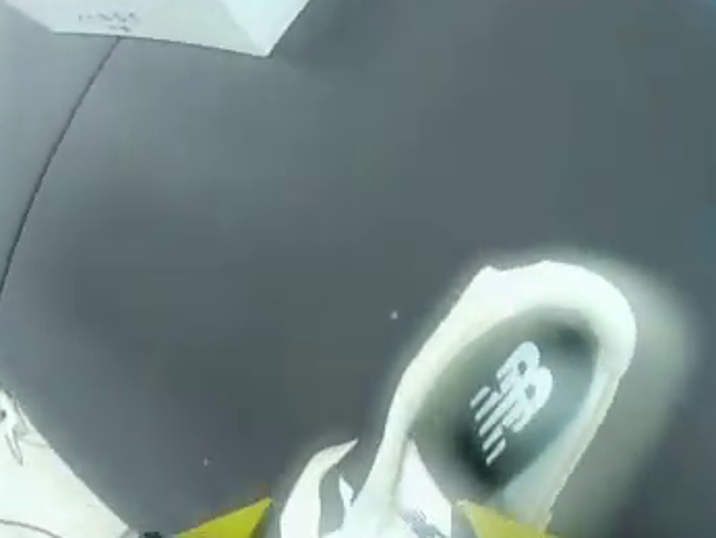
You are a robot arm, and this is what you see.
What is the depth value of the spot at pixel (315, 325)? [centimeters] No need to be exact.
~27 cm

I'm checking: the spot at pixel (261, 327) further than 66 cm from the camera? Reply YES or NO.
NO

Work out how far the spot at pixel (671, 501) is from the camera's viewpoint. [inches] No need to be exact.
~8 in

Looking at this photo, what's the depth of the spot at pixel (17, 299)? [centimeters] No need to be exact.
~35 cm

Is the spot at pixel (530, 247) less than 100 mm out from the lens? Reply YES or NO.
NO

